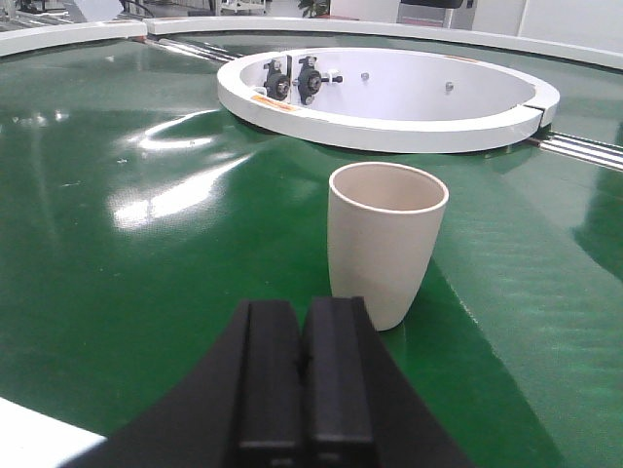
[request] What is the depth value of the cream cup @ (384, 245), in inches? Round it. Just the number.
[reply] 12
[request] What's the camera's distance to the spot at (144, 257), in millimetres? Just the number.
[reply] 401
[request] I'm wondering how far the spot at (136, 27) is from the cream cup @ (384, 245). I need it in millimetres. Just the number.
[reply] 1262
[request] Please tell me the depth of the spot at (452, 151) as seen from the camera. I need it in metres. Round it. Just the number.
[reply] 0.64
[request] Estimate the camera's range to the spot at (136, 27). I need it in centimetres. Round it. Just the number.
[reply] 132
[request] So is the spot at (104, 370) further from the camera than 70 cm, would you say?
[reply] No
